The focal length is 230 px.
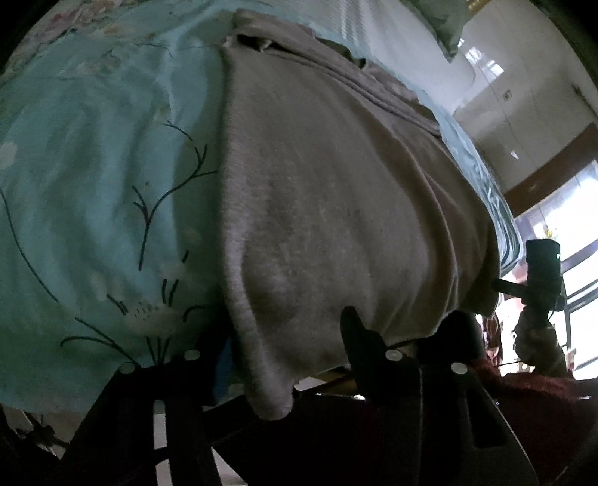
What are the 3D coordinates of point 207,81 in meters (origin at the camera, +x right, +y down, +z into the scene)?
(-0.063, -0.123, 0.128)

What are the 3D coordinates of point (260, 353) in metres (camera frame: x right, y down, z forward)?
(-0.014, 0.045, 0.092)

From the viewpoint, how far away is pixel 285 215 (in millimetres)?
120

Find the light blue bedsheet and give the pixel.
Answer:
(93, 194)

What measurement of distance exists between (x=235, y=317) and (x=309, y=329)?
0.04 m

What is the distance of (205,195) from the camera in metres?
0.11

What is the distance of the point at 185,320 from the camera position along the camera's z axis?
0.09m

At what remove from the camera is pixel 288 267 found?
0.11m

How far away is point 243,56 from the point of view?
166 millimetres

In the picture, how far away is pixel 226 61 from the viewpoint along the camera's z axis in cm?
14.5

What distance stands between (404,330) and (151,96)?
0.26 metres

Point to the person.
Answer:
(530, 396)

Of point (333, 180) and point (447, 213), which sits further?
point (447, 213)

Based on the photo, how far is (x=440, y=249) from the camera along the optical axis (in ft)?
0.66

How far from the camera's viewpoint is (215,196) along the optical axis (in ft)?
0.35

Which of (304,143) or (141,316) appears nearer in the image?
(141,316)

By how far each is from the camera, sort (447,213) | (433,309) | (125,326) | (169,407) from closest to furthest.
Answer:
(169,407), (125,326), (433,309), (447,213)

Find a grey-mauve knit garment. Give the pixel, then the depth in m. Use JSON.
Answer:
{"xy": [329, 179], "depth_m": 0.148}

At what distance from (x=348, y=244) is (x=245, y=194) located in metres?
0.07

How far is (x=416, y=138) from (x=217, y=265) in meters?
0.35
